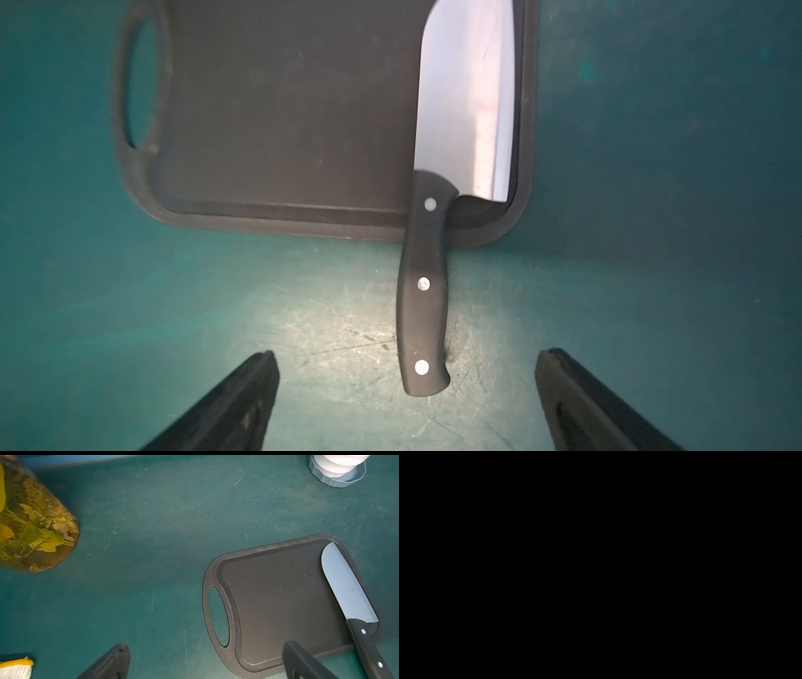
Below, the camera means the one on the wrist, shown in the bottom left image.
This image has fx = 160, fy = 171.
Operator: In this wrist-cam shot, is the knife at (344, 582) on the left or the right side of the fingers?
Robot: right
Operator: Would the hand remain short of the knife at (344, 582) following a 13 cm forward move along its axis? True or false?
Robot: True.
